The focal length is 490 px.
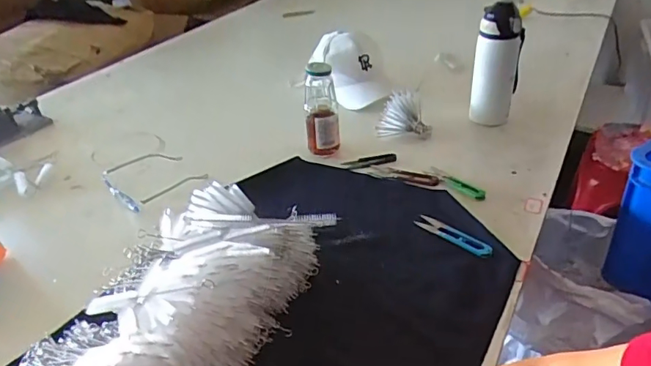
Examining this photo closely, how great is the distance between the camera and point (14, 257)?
2.453ft

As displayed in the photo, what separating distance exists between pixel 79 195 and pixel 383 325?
0.611m

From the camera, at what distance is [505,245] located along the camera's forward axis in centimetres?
65.9

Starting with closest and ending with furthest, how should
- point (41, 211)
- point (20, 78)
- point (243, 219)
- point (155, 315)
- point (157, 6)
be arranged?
point (155, 315)
point (243, 219)
point (41, 211)
point (20, 78)
point (157, 6)

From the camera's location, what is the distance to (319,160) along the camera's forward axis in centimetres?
89.8

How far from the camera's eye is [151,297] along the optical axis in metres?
0.432

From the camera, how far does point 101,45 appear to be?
1.937 meters

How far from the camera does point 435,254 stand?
2.177 ft

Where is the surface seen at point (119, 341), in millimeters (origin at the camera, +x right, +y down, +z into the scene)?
(-167, 128, 396)

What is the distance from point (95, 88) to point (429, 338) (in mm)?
1237

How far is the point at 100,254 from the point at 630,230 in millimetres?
806

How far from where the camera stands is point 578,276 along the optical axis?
865 millimetres

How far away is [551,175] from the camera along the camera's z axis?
78.8cm

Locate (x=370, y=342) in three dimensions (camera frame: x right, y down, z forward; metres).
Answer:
(0.051, 0.182, 0.558)

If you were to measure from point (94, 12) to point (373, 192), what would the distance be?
2213 mm

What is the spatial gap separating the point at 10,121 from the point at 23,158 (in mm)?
125

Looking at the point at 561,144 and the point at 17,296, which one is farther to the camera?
the point at 561,144

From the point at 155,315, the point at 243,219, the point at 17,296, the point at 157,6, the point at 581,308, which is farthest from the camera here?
the point at 157,6

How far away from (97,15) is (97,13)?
0.014m

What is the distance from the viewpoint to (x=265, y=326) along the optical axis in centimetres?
55.1

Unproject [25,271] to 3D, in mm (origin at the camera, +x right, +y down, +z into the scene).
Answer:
(-445, 131, 725)

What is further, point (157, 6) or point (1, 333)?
point (157, 6)
